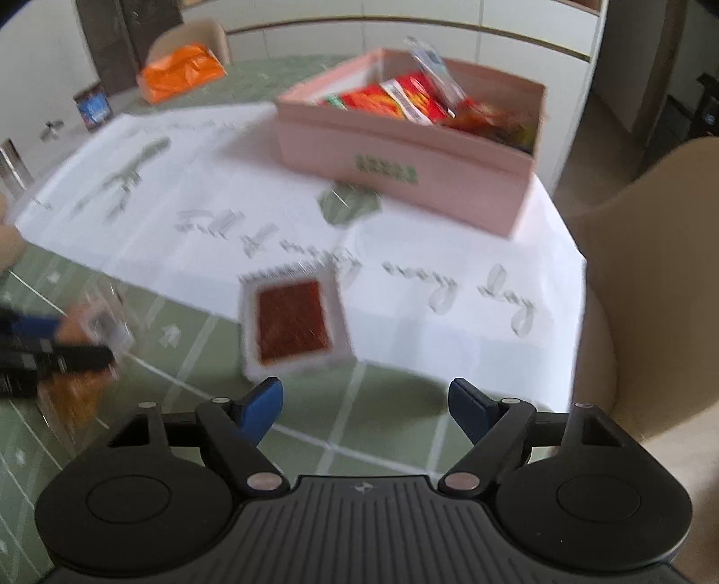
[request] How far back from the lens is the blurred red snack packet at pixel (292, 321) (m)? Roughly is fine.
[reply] About 0.19 m.
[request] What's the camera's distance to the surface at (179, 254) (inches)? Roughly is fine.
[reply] 9 in.
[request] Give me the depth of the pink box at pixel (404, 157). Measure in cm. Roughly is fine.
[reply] 21 cm from the camera.
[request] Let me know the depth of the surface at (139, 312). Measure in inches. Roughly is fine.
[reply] Depth: 8 in.
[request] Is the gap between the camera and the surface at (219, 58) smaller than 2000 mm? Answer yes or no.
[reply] Yes.
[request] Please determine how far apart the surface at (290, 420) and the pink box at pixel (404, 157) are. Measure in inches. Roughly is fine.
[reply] Straight line: 7 in.
